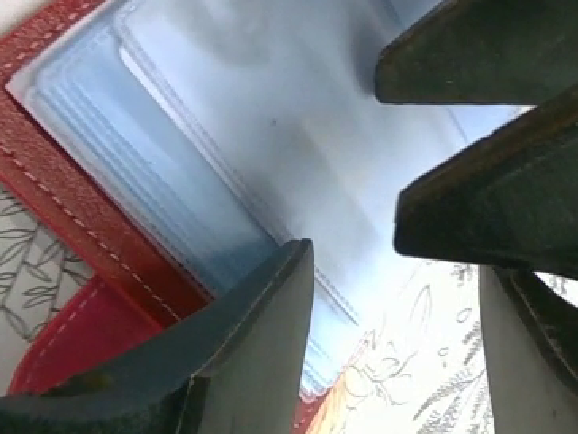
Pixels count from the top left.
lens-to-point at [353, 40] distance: 6.3 in
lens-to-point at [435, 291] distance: 7.7 in
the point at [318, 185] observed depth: 6.2 in
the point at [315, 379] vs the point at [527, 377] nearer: the point at [527, 377]
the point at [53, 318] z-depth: 5.2 in
